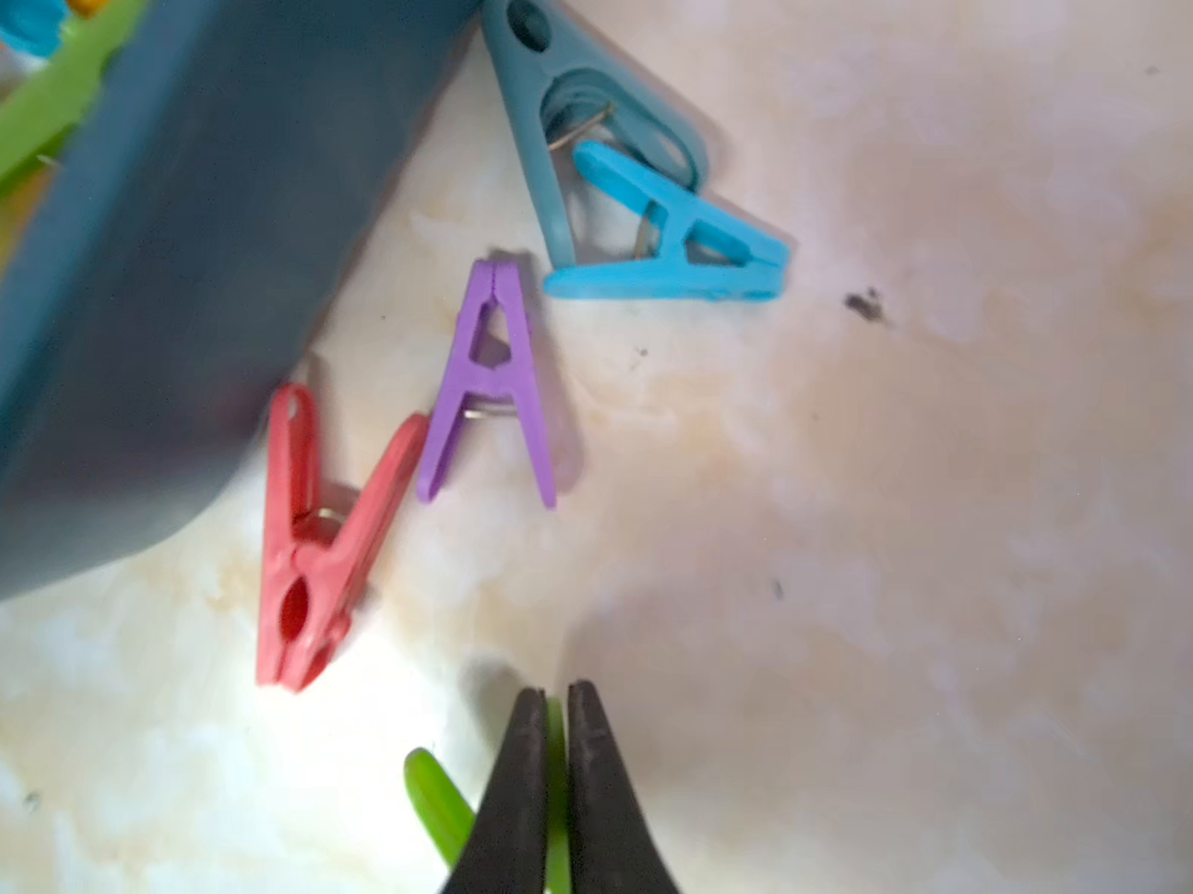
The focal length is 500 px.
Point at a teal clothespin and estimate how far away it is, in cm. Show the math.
Position in the image: (569, 88)
Edges: (514, 137), (656, 94)
Size in pixels = sqrt((656 - 514)^2 + (137 - 94)^2) = 148 px
Actual size ≈ 2.9 cm
Distance from the camera = focal length * actual size / size in pixels = 500 * 2.9 / 148 = 9.8 cm
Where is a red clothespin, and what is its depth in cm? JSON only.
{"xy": [315, 566], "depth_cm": 9.6}
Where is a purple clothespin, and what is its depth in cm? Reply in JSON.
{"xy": [494, 284], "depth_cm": 10.1}
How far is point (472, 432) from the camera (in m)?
0.108
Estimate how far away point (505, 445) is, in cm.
10.8
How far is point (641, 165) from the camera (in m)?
0.100
